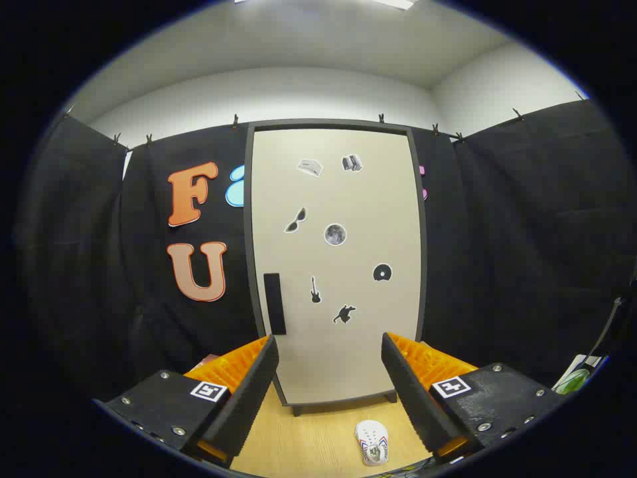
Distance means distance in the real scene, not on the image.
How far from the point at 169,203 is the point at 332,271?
0.954 m

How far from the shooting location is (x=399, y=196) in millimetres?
443

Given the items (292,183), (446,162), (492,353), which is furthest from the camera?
(446,162)

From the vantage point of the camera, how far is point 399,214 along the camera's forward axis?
44.2 cm

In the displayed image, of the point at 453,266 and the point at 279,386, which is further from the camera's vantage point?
the point at 453,266

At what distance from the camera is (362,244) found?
1.426 ft

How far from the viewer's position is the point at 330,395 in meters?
0.438

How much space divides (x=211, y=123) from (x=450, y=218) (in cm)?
163.3

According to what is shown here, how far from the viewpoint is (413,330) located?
1.451 feet

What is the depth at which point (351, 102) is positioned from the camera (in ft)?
4.214

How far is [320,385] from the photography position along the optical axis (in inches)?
17.01

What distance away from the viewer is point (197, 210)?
906 mm

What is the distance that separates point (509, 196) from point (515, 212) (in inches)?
4.13

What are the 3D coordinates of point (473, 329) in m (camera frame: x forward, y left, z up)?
(0.913, -0.888, -0.592)

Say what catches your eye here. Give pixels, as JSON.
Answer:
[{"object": "floor", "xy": [297, 439]}]

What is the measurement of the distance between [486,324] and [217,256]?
4.716ft

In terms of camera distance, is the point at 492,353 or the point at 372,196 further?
the point at 492,353

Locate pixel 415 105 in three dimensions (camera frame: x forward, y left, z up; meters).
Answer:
(1.359, -0.788, 1.306)
